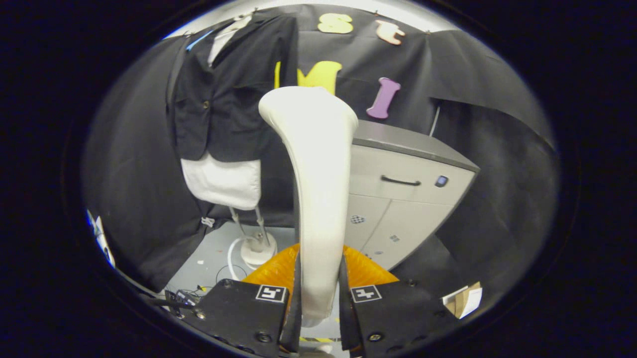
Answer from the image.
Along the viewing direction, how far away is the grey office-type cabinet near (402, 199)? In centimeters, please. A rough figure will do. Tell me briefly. Around 42 cm.
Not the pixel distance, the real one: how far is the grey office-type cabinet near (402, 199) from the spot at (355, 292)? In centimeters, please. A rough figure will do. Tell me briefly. That's roughly 41 cm.
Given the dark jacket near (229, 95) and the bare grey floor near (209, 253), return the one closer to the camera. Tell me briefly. The dark jacket is nearer the lens.
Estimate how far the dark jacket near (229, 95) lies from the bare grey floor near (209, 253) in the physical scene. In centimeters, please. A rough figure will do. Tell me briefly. About 142 cm apart.
